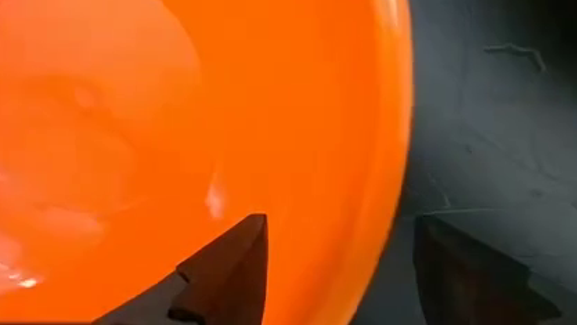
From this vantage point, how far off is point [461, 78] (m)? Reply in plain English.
Its depth is about 0.175 meters.
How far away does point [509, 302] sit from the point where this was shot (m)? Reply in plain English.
Somewhere near 0.064 meters.
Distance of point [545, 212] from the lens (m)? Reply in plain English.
About 0.181 meters.
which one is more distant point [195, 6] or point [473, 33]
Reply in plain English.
Point [473, 33], it's more distant.
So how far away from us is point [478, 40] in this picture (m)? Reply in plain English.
Estimated at 0.172 meters.
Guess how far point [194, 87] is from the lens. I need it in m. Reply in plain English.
Looks like 0.156 meters.
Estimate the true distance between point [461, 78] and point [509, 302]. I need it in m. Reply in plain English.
About 0.128 meters, straight-line.
